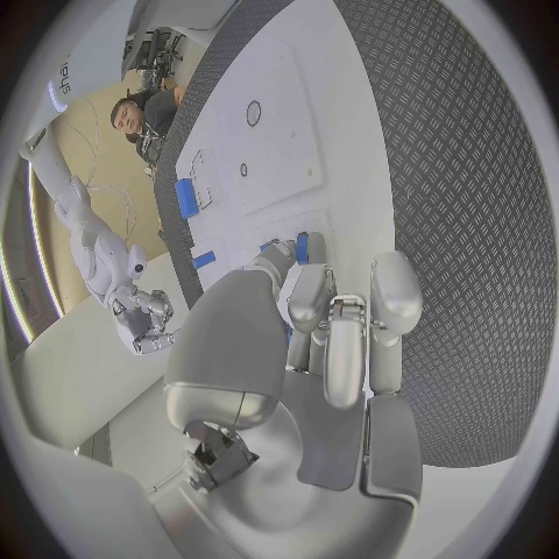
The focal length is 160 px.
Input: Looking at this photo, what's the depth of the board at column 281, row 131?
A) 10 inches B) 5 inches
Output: B
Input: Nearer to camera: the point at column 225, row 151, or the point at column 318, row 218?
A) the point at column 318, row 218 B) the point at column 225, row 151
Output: A
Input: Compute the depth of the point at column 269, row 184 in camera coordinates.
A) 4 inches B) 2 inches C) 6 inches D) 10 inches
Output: C
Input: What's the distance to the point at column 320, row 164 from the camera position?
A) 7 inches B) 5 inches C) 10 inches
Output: B
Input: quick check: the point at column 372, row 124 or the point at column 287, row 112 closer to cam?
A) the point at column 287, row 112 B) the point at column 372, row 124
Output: B
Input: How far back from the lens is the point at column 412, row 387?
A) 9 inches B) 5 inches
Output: B
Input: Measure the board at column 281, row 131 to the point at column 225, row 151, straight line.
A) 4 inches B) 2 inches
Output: A
